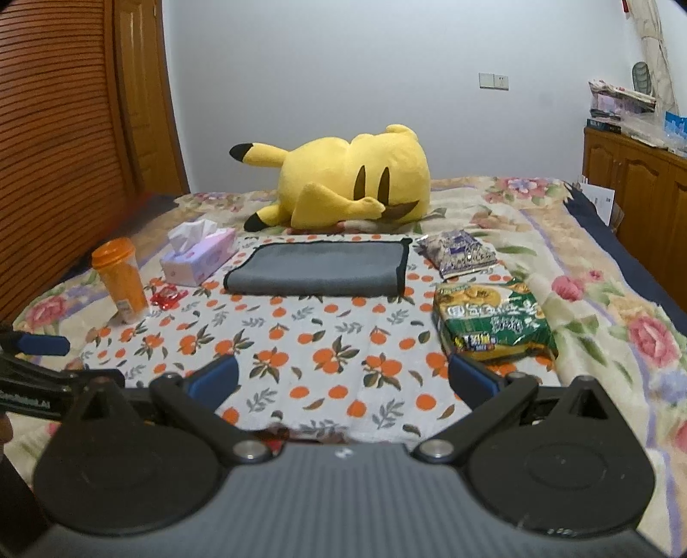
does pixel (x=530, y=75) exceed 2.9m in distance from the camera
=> no
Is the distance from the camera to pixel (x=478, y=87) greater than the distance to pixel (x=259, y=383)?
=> yes
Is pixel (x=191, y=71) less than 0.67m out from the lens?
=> no
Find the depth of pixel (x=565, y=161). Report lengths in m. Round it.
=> 1.5
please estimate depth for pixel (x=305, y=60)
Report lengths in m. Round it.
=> 1.5
